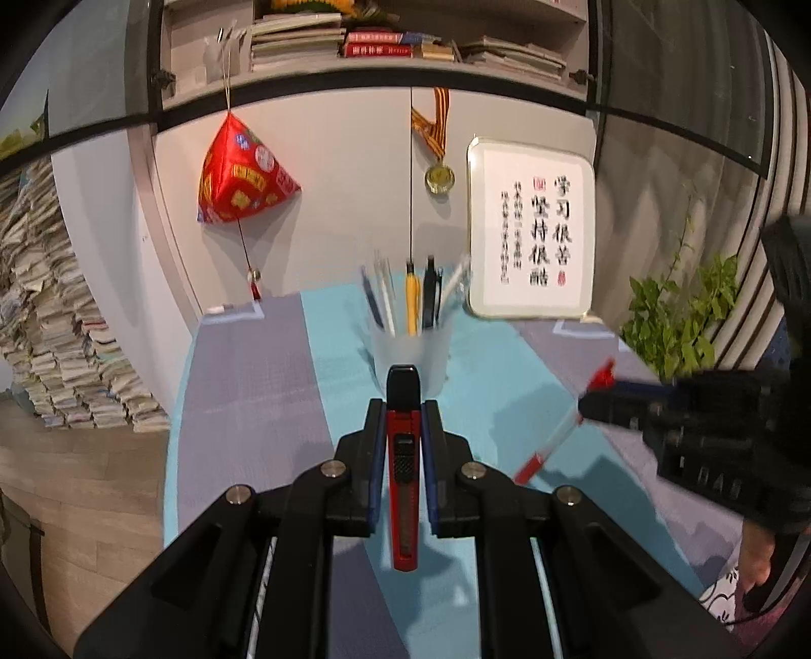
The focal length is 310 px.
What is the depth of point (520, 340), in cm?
37.6
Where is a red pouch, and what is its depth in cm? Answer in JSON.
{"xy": [243, 179], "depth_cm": 37.9}
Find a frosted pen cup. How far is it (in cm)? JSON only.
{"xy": [426, 351], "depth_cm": 25.8}
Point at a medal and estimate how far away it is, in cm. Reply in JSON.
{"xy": [440, 179], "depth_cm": 59.9}
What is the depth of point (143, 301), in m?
0.489
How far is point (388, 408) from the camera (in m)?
0.117
